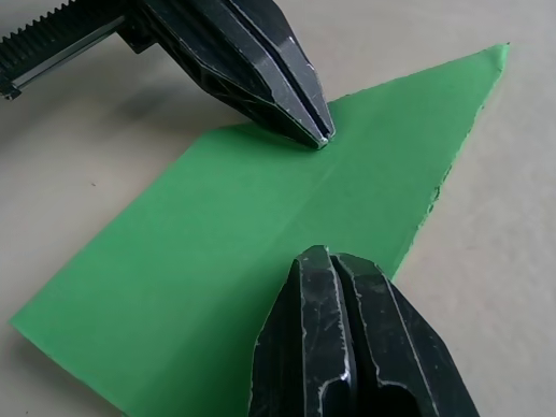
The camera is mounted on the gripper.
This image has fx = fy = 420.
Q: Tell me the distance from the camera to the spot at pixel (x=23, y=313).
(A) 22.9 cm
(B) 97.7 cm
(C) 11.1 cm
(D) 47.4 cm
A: C
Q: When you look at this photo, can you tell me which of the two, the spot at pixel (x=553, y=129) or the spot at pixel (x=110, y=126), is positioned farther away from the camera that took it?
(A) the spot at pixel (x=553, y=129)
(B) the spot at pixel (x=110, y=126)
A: B
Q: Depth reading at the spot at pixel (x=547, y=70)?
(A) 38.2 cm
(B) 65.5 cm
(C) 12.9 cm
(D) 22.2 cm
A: C
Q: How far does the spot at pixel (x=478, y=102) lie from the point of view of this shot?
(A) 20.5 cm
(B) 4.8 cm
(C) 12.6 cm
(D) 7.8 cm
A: C
